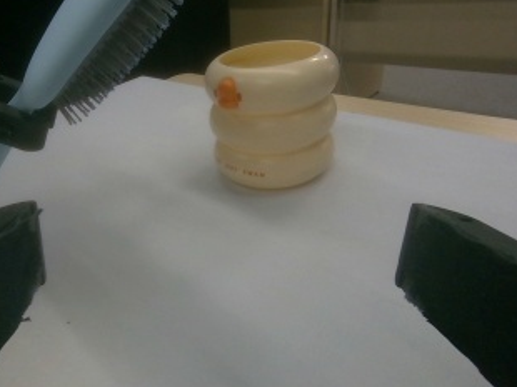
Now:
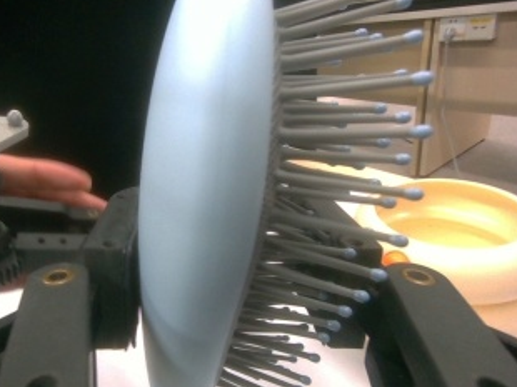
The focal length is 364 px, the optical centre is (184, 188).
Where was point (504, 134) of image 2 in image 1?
[394, 86]
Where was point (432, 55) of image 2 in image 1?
[332, 10]
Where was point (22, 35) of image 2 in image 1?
out of view
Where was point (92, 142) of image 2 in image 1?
hidden
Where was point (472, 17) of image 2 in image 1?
out of view
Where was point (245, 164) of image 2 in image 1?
out of view
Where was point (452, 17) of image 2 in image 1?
out of view
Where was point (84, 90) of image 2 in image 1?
out of view
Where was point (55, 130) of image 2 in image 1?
out of view
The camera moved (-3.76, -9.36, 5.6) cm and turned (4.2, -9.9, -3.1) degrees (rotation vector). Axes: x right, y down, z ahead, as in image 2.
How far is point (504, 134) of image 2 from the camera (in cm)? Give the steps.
In image 1: (394, 86)
Lens distortion: small
Without the rotation = (394, 86) rotated by (-4.2, 9.9, 3.1) degrees = (489, 118)
Parallax in y = 118 - 134 = -16 px
Pixels from centre = 118 - 188 = -70 px
Depth = (focal length · move down - pixels from centre · move ahead) / parallax = (364 · (-9.36) - (-70) · 5.6) / (-16) = (-3407.04 - (-392)) / (-16) = -3015.04 / (-16) = 188.4 cm
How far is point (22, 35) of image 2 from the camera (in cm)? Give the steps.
In image 1: out of view, so can't triangulate
Depth ≈ 107.4 cm
